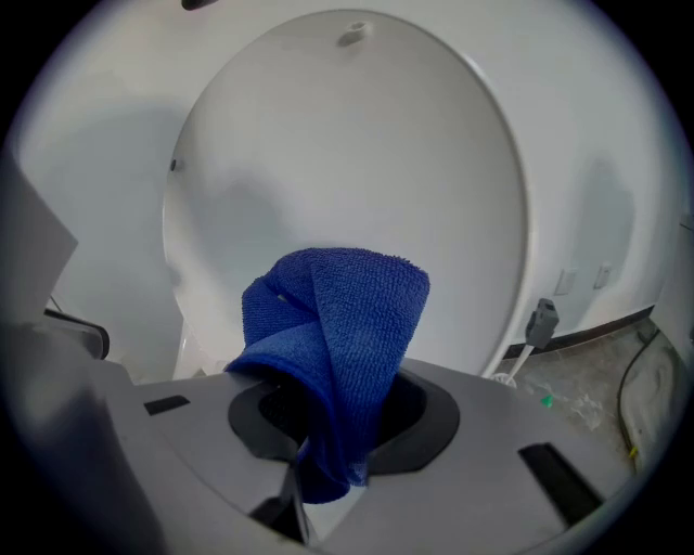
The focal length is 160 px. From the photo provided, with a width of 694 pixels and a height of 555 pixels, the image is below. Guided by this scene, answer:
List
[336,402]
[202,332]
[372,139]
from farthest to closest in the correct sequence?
[202,332] > [372,139] > [336,402]

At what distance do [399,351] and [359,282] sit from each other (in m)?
0.039

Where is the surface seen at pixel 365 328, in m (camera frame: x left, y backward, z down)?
(-0.009, -0.074, 0.026)

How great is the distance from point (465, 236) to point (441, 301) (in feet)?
0.258

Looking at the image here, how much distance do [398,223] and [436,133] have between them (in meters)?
0.113

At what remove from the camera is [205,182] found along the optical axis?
0.498 ft

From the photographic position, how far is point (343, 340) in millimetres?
73

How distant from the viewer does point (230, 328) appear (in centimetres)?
21.0

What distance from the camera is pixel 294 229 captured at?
6.38 inches

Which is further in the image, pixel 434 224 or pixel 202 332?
pixel 202 332

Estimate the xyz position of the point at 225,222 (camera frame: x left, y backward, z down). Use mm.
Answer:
(151, -171, -63)

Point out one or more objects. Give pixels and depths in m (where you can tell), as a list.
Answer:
- grey fitting [542,320]
- bunched blue cloth [332,324]: 0.079 m

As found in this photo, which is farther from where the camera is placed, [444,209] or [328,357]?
[444,209]

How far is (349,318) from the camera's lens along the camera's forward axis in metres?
0.077

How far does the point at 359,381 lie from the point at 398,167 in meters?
0.178

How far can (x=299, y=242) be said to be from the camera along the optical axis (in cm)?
16.5

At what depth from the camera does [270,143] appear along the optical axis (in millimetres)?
139

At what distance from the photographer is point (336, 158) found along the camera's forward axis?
0.143 metres
